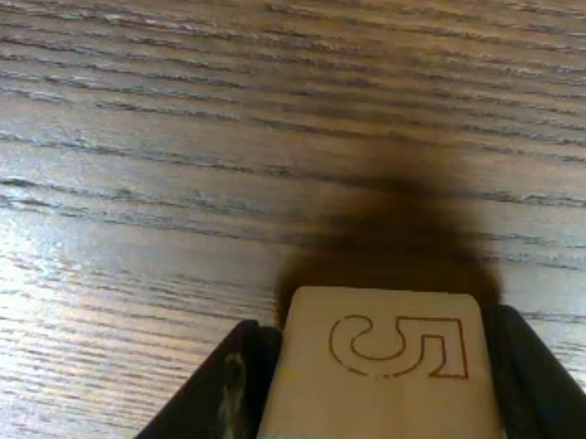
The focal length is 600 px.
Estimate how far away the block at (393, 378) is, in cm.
7.7
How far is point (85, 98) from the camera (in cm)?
8.9
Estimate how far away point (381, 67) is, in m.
0.084
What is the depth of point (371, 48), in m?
0.083
